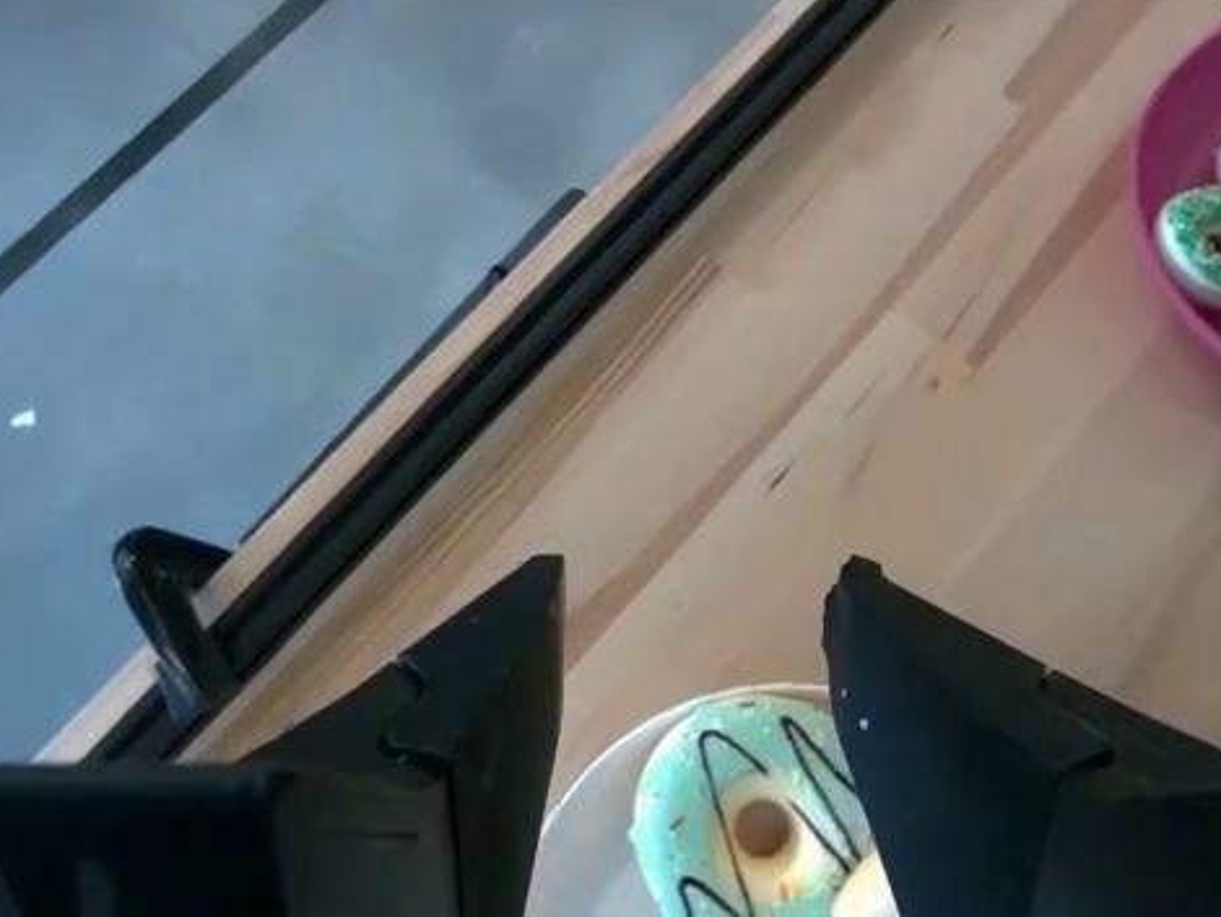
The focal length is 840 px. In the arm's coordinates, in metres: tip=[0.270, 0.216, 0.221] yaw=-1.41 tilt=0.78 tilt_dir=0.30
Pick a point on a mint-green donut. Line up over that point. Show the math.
Mint-green donut: pixel (754, 819)
Where the gripper would land: (744, 738)
Error right in the picture ≈ 0.002 m
Error up in the picture ≈ -0.024 m
Picture right, in the arm's axes = (cos(yaw), sin(yaw)) = (cos(-1.41), sin(-1.41)) = (0.160, -0.987)
Picture up, in the arm's axes = (-sin(yaw), cos(yaw)) = (0.987, 0.160)
Move = error right × picture right + error up × picture up = 0.002 × (0.160, -0.987) + (-0.024) × (0.987, 0.160) = (-0.023, -0.006) m
Target = tip + move = (0.270, 0.216) + (-0.023, -0.006) = (0.247, 0.210) m
Distance to move = √((-0.023)² + (-0.006)²) = 0.024 m
Lined up before moving (within 0.02 m)? 0.024 ≥ 0.02, so no
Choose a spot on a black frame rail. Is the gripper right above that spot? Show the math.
Black frame rail: pixel (572, 320)
Where the gripper would land: (744, 738)
Error right in the picture ≈ -0.066 m
Error up in the picture ≈ 0.179 m
Picture right, in the arm's axes = (cos(yaw), sin(yaw)) = (cos(-1.41), sin(-1.41)) = (0.160, -0.987)
Picture up, in the arm's axes = (-sin(yaw), cos(yaw)) = (0.987, 0.160)
Move = error right × picture right + error up × picture up = -0.066 × (0.160, -0.987) + 0.179 × (0.987, 0.160) = (0.166, 0.094) m
Target = tip + move = (0.270, 0.216) + (0.166, 0.094) = (0.436, 0.310) m
Distance to move = √(0.166² + 0.094²) = 0.191 m
Lined up (within 0.02 m)? 0.191 ≥ 0.02, so no
